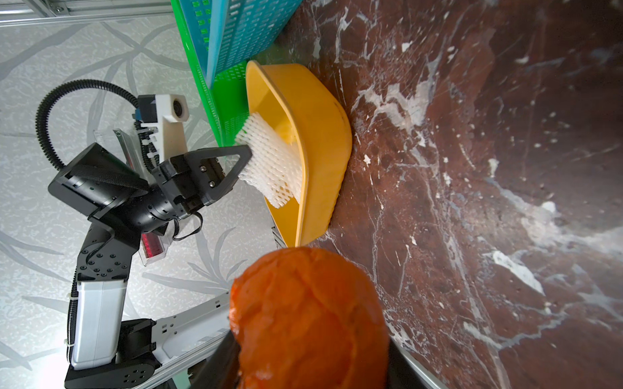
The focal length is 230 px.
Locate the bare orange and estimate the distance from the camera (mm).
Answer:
[307, 316], 65 mm

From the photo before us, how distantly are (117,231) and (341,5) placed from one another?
35.5 centimetres

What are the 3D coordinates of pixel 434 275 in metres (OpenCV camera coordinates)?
(0.104, 0.064, 0.195)

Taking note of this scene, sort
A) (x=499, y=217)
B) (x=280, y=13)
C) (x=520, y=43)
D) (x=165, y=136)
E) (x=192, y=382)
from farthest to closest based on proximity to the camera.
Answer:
1. (x=165, y=136)
2. (x=280, y=13)
3. (x=499, y=217)
4. (x=520, y=43)
5. (x=192, y=382)

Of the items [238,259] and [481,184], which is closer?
[481,184]

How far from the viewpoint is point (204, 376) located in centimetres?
6.5

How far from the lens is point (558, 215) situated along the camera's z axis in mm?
112

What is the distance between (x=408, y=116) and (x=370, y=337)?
5.80 inches

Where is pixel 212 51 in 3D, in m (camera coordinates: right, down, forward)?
(-0.089, -0.119, 0.201)

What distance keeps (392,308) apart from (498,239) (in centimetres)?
16.7

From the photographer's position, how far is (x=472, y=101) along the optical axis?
0.423ft

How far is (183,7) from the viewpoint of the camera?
30.5 cm

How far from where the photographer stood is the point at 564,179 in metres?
0.106

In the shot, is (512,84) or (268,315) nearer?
(268,315)

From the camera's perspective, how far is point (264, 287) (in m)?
0.071

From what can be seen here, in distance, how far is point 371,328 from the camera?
7.0cm

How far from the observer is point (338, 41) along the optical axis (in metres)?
0.210

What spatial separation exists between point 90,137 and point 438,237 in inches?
34.46
